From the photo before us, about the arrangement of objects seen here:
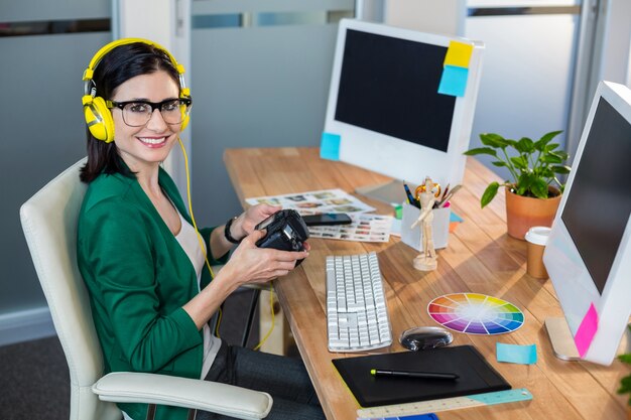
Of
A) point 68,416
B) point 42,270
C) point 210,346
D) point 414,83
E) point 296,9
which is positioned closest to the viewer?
point 42,270

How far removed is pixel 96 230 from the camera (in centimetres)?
162

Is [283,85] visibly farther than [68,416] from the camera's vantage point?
Yes

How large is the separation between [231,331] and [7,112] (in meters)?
1.13

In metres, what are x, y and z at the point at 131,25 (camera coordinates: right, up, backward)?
(-0.66, 0.66, -3.00)

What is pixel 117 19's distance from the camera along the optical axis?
3.00 meters

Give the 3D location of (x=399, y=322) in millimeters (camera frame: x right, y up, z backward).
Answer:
(168, -226, -1681)

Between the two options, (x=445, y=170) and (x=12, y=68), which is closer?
(x=445, y=170)

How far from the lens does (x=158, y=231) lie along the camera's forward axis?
1.70 metres

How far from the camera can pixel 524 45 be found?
375cm

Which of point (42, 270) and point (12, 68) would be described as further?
point (12, 68)

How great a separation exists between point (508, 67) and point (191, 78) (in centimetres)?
146

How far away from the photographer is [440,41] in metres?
2.15

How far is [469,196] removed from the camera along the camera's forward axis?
2.46 meters

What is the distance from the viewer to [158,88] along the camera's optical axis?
1.76 meters

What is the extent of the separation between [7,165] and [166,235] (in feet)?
4.92

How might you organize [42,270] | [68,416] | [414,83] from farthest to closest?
[68,416], [414,83], [42,270]

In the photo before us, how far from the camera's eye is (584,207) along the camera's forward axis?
1.56m

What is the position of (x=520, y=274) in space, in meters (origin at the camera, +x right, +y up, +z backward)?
(0.47, -0.15, -1.92)

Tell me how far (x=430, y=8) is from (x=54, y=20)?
1495 millimetres

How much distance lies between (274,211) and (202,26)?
4.38 feet

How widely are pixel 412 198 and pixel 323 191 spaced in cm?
46

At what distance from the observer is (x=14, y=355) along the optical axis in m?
3.03
